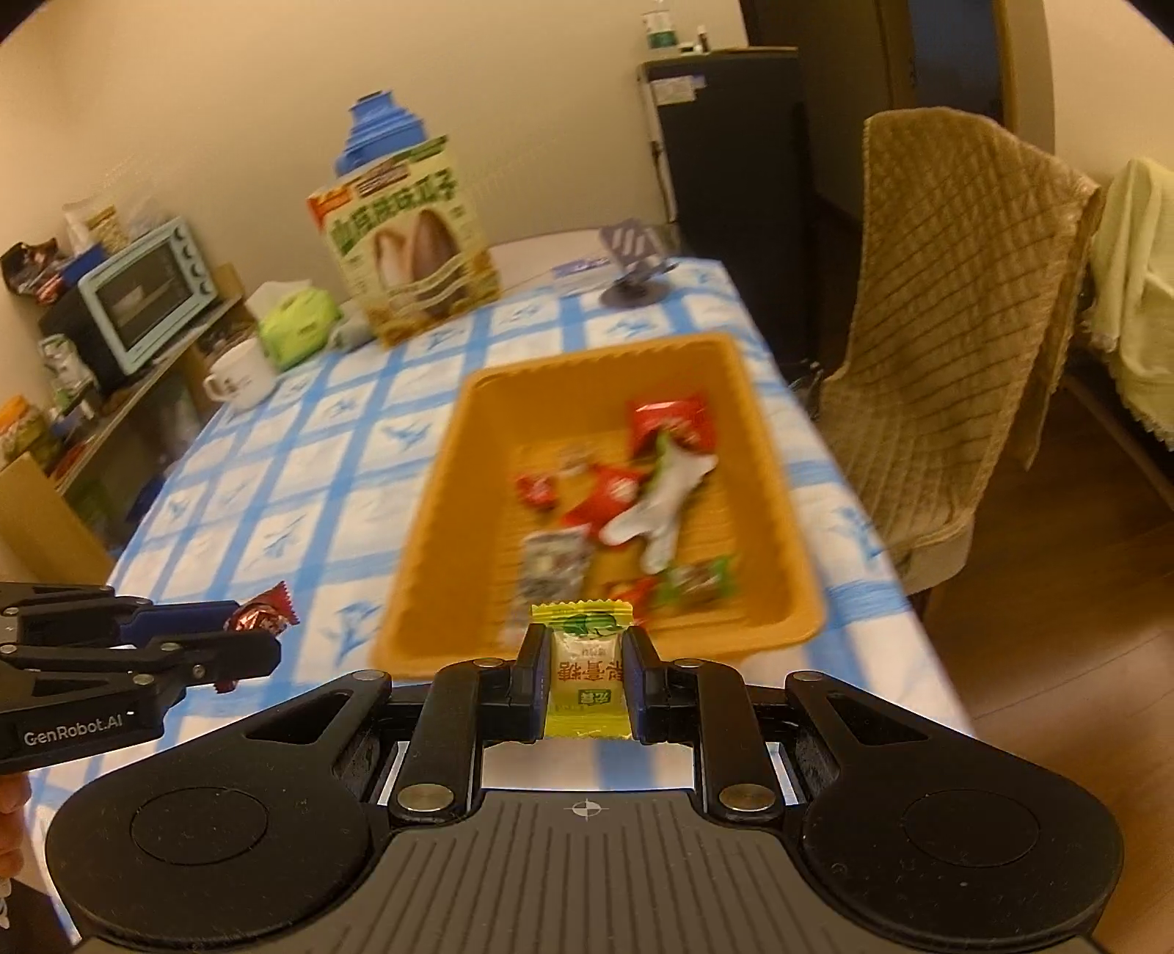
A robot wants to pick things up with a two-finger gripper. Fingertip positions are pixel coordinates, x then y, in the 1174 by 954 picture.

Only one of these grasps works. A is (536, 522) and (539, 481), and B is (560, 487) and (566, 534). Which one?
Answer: A

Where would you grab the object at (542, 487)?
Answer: [[519, 513], [567, 495]]

